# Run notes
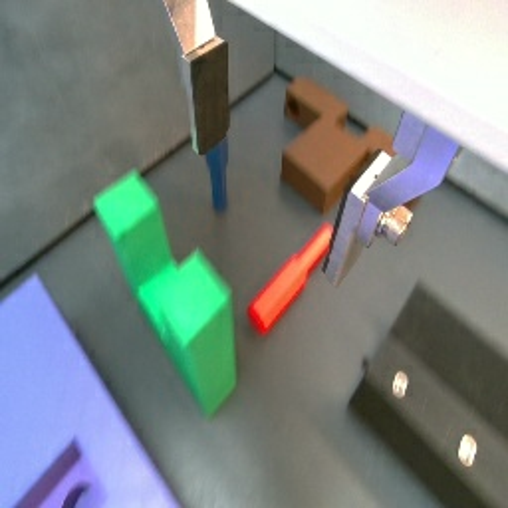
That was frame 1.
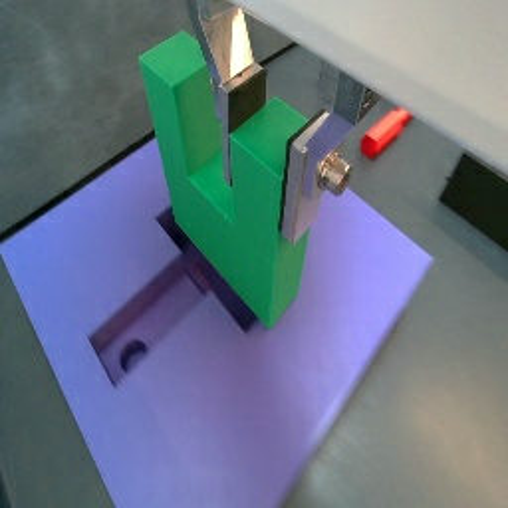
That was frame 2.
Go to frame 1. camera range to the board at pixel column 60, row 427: 176 millimetres.
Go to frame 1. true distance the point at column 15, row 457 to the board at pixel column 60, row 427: 24 millimetres.
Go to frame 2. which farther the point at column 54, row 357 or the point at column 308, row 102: The point at column 308, row 102.
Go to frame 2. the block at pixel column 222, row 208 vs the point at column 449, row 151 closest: The block at pixel column 222, row 208.
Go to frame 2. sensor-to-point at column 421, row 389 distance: 237 millimetres.
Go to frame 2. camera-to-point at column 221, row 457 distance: 166 millimetres.
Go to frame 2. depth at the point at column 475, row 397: 234 millimetres.
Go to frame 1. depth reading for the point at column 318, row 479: 212 millimetres.
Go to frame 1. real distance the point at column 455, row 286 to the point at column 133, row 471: 286 millimetres.
